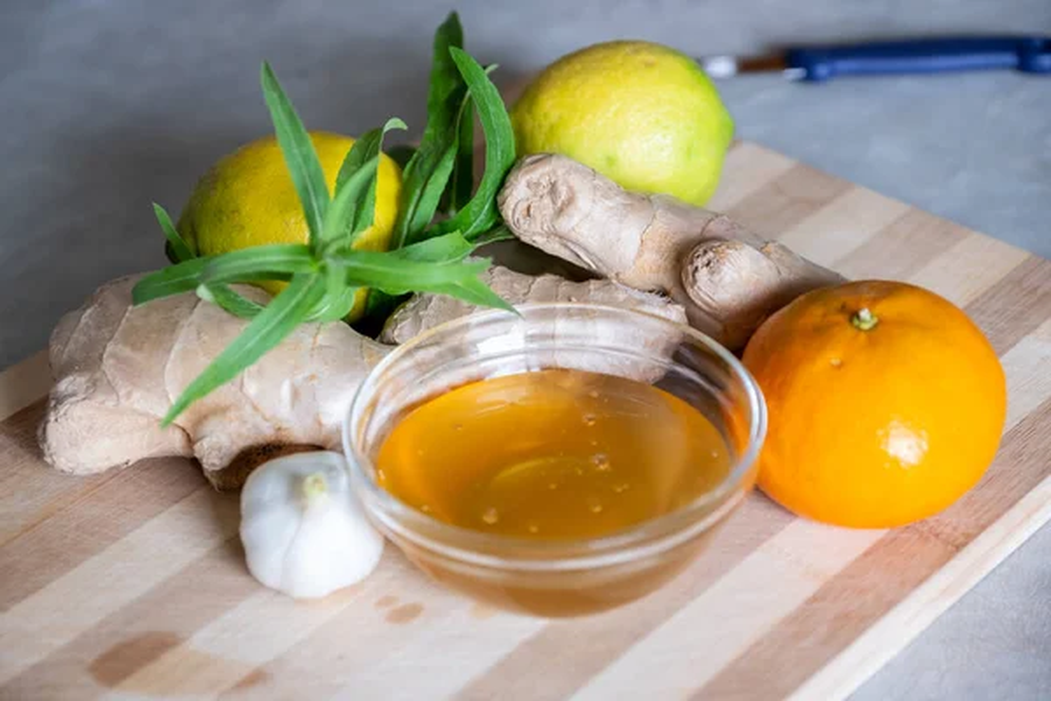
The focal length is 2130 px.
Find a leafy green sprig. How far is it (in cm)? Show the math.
Position in the image: (351, 216)
Edges: (165, 416), (508, 118)
Span in pixels = sqrt((508 - 165)^2 + (416 - 118)^2) = 454 px
True span ≈ 13.2 cm
Depth = focal length * true span / span in pixels = 2130 * 13.2 / 454 = 61.9 cm
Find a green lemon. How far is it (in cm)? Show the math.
Position in the image: (629, 118)
Edges: (522, 93), (729, 144)
Span in pixels = sqrt((729 - 522)^2 + (144 - 93)^2) = 213 px
True span ≈ 7.3 cm
Depth = focal length * true span / span in pixels = 2130 * 7.3 / 213 = 73.0 cm
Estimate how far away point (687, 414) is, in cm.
62.5
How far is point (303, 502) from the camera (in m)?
0.610
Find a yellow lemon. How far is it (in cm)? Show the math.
Position in the image: (275, 202)
Edges: (183, 211), (398, 195)
Span in pixels = sqrt((398 - 183)^2 + (211 - 195)^2) = 216 px
True span ≈ 7.0 cm
Depth = focal length * true span / span in pixels = 2130 * 7.0 / 216 = 69.0 cm
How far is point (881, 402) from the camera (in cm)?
59.9
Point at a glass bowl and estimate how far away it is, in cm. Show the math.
Position in the image: (557, 349)
Edges: (351, 468), (764, 430)
Span in pixels = sqrt((764 - 351)^2 + (468 - 430)^2) = 415 px
True span ≈ 12.0 cm
Depth = focal length * true span / span in pixels = 2130 * 12.0 / 415 = 61.6 cm
